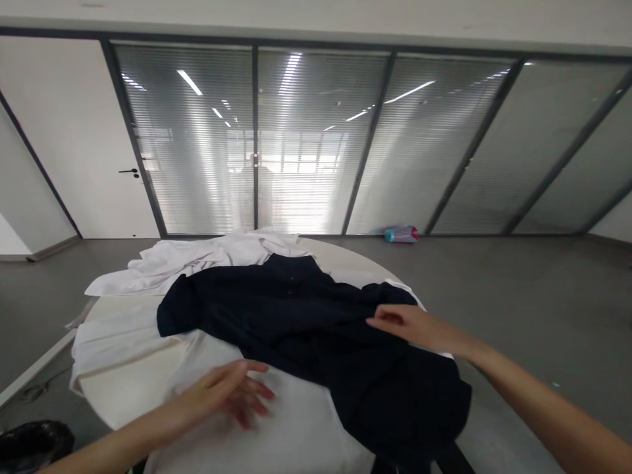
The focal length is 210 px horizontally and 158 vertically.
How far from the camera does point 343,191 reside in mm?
2467

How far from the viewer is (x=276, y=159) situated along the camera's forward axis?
546.1 cm

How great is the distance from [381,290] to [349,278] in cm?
8.8

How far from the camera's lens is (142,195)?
1780mm

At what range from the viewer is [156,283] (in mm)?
472

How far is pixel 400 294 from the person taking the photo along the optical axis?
1.838 ft

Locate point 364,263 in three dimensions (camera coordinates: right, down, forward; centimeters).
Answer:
(14.7, 11.5, 73.2)

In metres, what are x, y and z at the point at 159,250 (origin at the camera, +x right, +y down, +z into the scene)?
(-0.496, 0.056, 0.571)

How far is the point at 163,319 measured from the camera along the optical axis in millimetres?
365

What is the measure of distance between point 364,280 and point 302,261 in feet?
0.591

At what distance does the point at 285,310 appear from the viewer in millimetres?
421

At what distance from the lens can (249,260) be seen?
584 mm

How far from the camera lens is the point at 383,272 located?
686mm

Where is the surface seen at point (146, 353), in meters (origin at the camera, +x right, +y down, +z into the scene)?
(-0.294, 0.273, 0.306)
